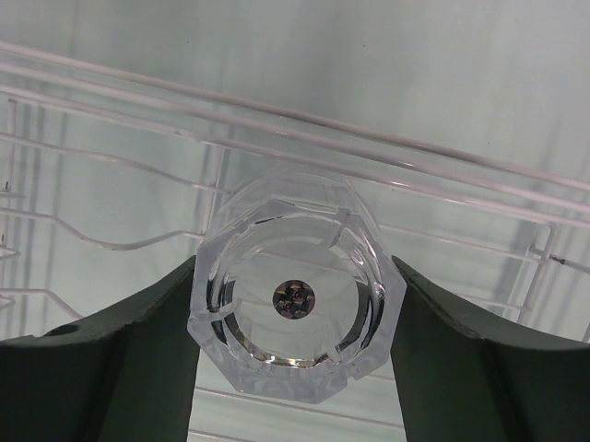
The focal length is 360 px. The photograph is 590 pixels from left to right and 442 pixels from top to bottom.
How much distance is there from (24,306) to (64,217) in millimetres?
67

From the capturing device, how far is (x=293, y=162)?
0.684ft

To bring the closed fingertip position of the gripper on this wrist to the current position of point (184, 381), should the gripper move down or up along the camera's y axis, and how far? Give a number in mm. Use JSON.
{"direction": "down", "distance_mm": 34}

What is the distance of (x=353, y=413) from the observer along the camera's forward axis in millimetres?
240

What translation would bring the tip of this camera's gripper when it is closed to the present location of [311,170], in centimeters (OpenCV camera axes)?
(0.8, -4.7, 6.0)

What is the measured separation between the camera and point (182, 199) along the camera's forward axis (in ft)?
0.698

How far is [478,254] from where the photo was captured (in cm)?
21.8

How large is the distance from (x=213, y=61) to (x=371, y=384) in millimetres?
221

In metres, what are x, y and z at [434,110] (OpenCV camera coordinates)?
(0.076, -0.063, 0.202)

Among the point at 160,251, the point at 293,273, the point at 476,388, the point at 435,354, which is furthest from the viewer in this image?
the point at 160,251

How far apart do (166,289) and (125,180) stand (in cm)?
13.1

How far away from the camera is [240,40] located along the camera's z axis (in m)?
0.195

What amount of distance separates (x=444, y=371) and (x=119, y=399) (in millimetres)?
71

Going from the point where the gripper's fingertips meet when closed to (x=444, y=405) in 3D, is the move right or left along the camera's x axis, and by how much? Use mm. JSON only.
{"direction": "right", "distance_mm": 34}

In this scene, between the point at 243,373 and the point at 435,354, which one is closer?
the point at 435,354

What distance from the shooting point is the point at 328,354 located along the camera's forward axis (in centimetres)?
11.1

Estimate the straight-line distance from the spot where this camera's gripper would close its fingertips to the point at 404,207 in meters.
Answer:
0.093

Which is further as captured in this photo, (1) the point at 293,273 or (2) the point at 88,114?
(2) the point at 88,114

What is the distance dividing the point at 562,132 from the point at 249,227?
0.200 m

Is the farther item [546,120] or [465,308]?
[546,120]

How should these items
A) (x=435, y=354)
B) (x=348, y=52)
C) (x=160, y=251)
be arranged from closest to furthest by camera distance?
(x=435, y=354) → (x=348, y=52) → (x=160, y=251)

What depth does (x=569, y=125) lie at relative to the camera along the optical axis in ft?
0.664

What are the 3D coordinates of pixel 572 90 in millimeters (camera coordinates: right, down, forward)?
(153, -74, 199)

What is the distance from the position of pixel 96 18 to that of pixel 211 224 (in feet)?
0.418

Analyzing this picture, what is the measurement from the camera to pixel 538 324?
22.6cm

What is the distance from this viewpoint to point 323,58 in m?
0.197

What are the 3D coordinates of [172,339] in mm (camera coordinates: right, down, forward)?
(-37, 34, 104)
